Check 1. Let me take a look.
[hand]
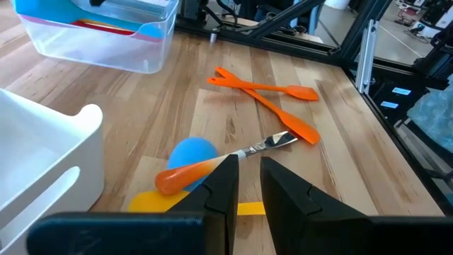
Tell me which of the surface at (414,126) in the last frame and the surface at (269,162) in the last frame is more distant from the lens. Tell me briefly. The surface at (414,126) in the last frame lies farther out.
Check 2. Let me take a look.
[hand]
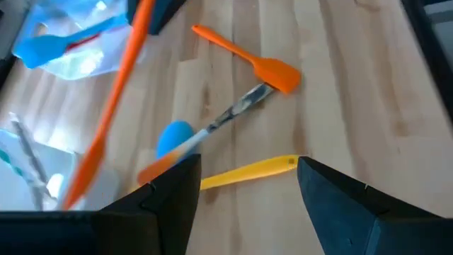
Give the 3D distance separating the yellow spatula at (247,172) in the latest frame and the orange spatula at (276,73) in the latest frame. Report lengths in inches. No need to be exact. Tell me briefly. Just about 5 in.
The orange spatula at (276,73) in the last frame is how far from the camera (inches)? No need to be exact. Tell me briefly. Somewhere near 12 in.
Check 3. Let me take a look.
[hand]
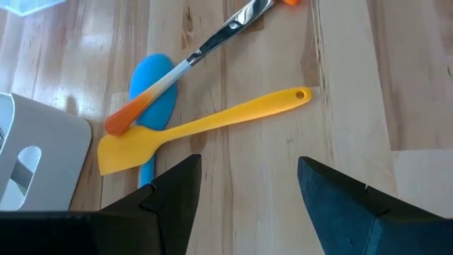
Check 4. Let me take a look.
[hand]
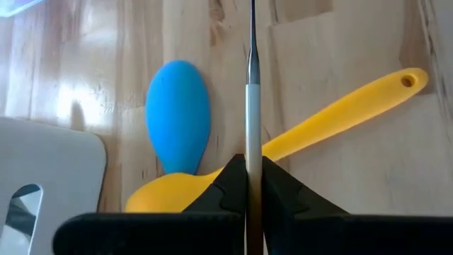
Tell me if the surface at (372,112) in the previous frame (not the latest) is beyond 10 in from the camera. Nope.
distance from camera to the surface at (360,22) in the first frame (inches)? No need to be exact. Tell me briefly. Close to 19 in.
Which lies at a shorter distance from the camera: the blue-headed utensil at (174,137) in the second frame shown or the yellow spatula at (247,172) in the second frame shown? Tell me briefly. Looks like the yellow spatula.
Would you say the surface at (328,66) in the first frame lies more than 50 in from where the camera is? Nope.
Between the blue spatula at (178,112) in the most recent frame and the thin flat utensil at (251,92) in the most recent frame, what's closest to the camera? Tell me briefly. The thin flat utensil, I think.
